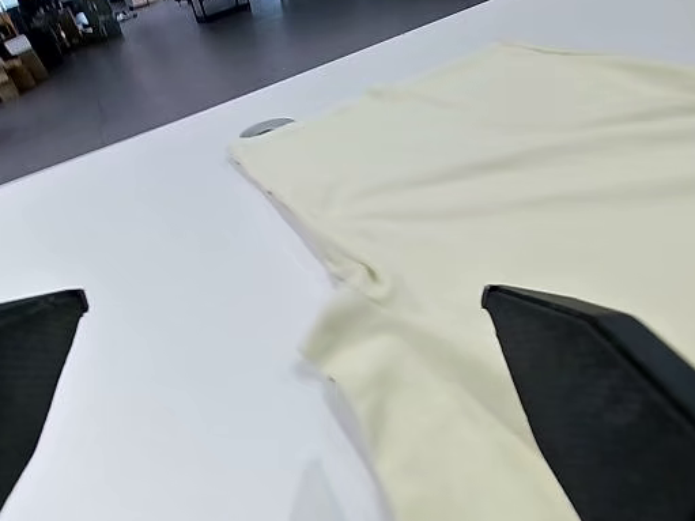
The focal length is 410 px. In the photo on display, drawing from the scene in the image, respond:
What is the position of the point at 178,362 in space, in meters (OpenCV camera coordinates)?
(-0.092, 0.056, 0.215)

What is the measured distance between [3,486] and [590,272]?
0.791 feet

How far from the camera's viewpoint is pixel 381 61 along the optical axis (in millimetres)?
583

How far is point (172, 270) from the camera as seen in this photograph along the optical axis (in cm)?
29.3

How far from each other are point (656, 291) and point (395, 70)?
1.429 feet

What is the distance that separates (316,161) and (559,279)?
24.4 centimetres

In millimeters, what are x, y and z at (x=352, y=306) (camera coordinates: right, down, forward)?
(3, 26, 228)

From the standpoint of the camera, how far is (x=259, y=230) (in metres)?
0.316

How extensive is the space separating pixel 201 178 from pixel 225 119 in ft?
0.484

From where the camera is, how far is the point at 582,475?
0.068 meters

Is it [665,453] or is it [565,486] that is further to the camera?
[565,486]

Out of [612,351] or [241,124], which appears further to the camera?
[241,124]

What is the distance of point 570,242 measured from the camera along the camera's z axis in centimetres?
24.1

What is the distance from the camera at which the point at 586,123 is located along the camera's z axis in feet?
1.155

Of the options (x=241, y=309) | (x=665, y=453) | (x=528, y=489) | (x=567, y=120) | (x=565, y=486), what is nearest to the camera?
(x=665, y=453)

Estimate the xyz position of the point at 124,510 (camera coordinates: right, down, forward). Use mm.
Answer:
(-88, 99, 150)

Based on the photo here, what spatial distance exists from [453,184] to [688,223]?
0.136m

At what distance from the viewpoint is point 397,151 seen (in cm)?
38.3

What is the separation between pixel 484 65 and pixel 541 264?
1.164ft

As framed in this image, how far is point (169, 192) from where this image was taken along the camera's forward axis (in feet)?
1.301

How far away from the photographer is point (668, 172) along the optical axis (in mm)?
278

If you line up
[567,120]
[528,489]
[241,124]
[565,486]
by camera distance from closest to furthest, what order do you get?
[565,486]
[528,489]
[567,120]
[241,124]

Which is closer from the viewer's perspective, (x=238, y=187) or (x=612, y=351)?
(x=612, y=351)
